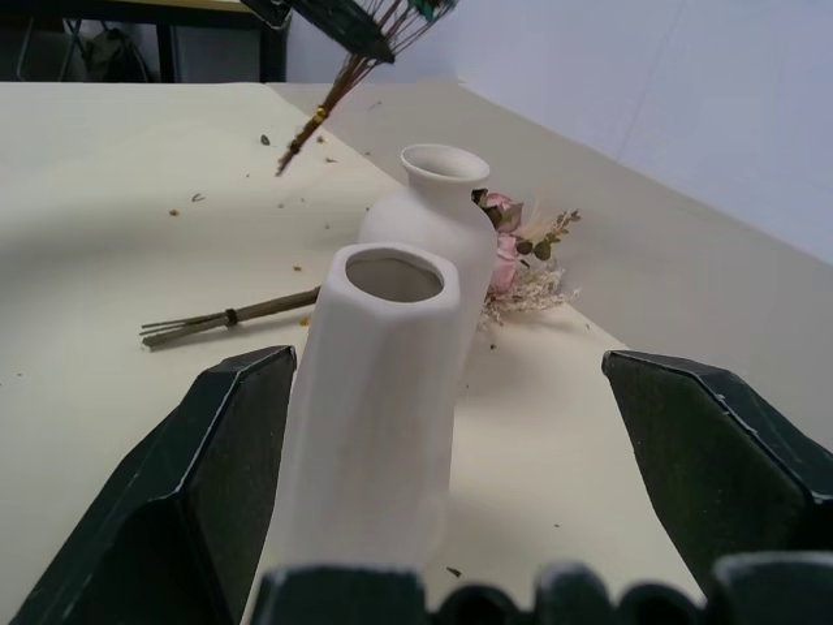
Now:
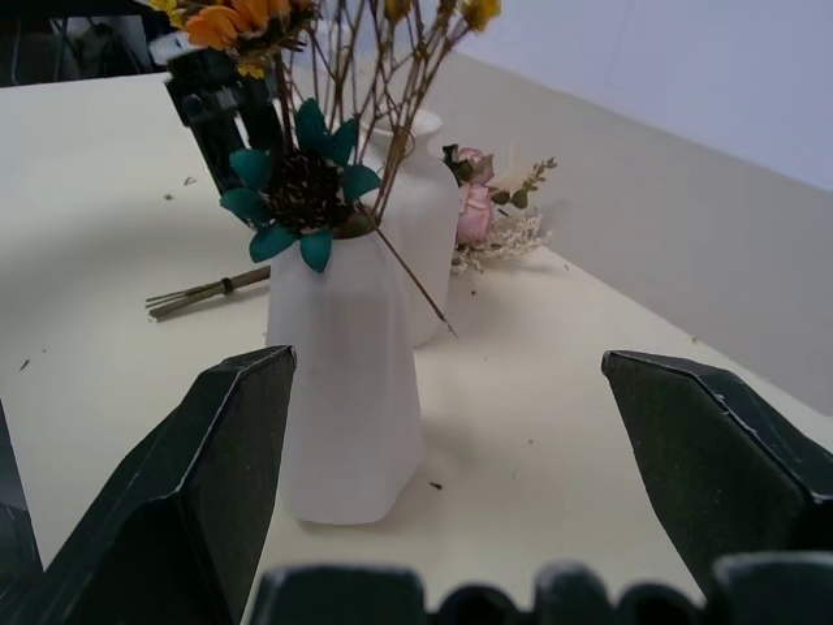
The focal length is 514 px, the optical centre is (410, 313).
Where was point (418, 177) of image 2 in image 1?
[456, 220]
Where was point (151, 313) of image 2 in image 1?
[145, 341]
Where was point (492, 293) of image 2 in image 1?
[512, 348]
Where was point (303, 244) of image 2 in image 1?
moved
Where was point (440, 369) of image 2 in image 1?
[458, 430]
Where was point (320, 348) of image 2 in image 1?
[357, 420]
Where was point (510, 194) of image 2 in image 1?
[533, 245]
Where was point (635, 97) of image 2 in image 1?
[655, 156]
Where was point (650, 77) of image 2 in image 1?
[671, 139]
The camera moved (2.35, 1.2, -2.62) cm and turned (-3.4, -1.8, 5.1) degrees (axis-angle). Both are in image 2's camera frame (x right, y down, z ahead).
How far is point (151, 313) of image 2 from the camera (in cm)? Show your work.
In image 1: (145, 341)
Lens distortion: small
Corrected for the turn = (145, 341) rotated by (3.4, 1.8, -5.1) degrees = (168, 333)
Disparity in y = 333 - 313 = 20 px
Pixels from centre = 333 - 313 = 20 px
Depth = (focal length * move down - pixels from centre * move ahead) / disparity = (514 * 1.2 - 20 * (-2.62)) / 20 = (616.8 - (-52.4)) / 20 = 669.2 / 20 = 33.5 cm
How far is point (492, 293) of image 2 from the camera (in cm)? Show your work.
In image 1: (512, 348)
Lens distortion: small
Corrected for the turn = (512, 348) rotated by (3.4, 1.8, -5.1) degrees = (530, 308)
Disparity in x = 530 - 492 = 38 px
Pixels from centre = 530 - 410 = 120 px
Depth = (focal length * move right - pixels from centre * move ahead) / disparity = (514 * 2.35 - 120 * (-2.62)) / 38 = (1207.9 - (-314.4)) / 38 = 1522.3 / 38 = 40.1 cm
